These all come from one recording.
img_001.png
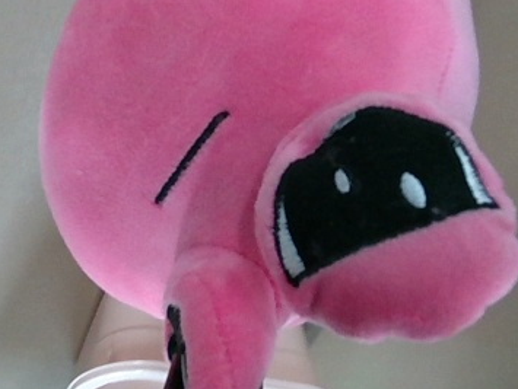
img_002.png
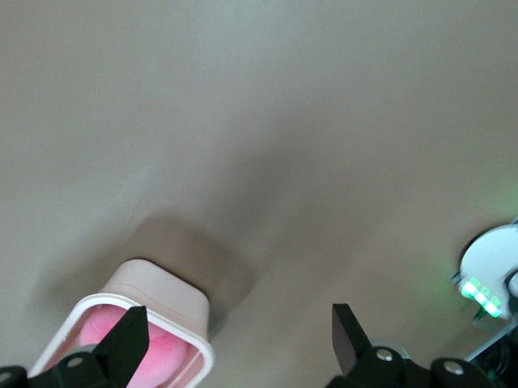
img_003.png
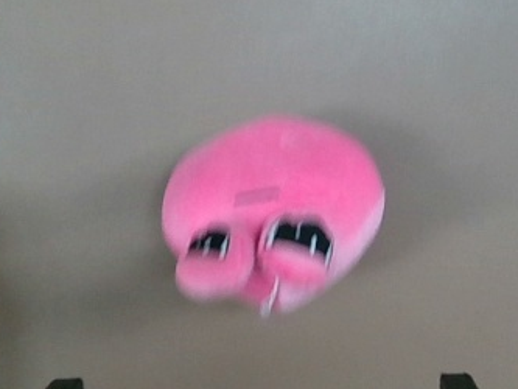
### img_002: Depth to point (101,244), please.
23.1 in

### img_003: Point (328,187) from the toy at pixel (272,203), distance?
1.9 in

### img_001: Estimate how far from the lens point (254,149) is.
6.4 in

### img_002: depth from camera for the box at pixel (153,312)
18.8 in

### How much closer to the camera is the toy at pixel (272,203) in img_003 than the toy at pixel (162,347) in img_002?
3.4 in

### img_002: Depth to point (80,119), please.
19.4 in

